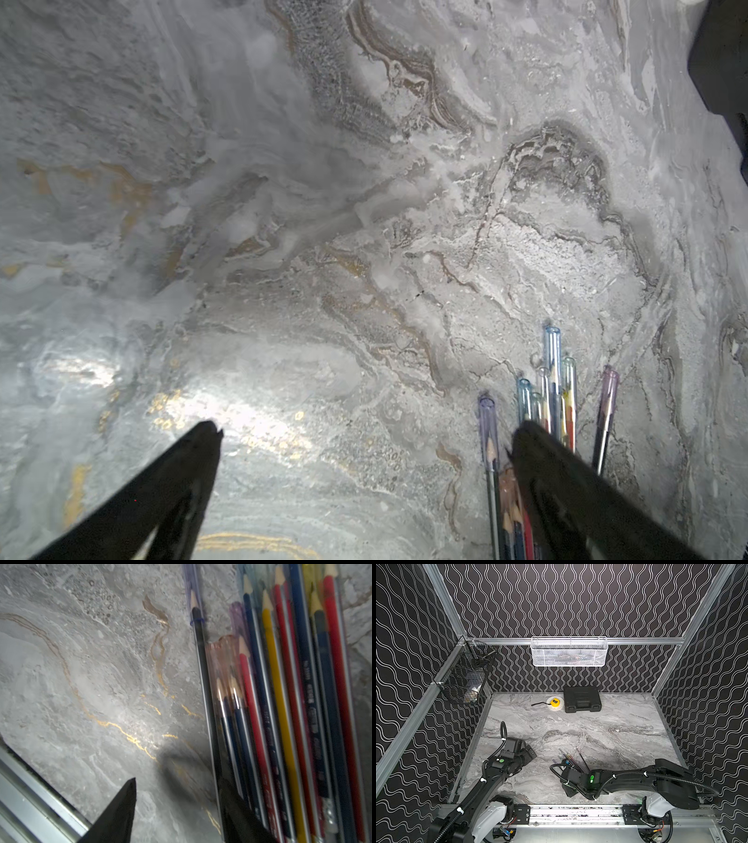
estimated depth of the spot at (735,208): 35.4 cm
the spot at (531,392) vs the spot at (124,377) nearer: The spot at (124,377)
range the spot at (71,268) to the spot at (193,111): 7.1 cm
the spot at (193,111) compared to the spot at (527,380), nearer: The spot at (193,111)
